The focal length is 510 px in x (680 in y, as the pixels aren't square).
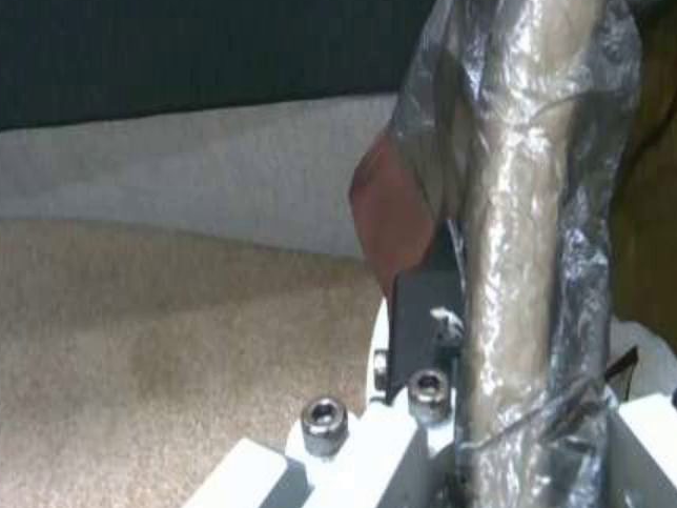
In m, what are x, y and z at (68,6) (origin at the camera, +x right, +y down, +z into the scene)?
(-0.149, -0.103, 0.306)

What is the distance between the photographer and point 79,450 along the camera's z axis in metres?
0.49

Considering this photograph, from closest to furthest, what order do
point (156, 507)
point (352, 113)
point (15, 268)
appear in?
point (352, 113)
point (156, 507)
point (15, 268)

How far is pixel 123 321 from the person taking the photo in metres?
0.54

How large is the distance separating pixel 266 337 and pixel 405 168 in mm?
376

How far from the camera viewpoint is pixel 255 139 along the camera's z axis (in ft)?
1.43

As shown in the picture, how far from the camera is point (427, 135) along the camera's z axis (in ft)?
0.47

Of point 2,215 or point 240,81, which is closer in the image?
point 240,81

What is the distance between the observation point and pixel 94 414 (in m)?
0.50

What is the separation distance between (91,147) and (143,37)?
19.9 cm

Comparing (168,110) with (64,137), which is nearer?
(168,110)

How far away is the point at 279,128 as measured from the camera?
0.42 metres

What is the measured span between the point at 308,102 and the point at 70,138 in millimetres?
231

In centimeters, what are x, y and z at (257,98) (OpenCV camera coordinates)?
(-5.4, -7.9, 35.9)

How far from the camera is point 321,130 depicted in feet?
1.35

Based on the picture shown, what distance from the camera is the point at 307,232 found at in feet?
1.68

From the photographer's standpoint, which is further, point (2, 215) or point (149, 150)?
point (2, 215)

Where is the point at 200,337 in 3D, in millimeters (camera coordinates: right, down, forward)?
(-133, 62, 523)

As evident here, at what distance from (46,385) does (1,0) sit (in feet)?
1.01

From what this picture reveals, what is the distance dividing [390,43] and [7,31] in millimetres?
222

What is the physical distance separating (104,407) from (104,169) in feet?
0.55

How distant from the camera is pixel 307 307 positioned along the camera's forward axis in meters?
0.52

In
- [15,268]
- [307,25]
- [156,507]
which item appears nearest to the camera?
[307,25]
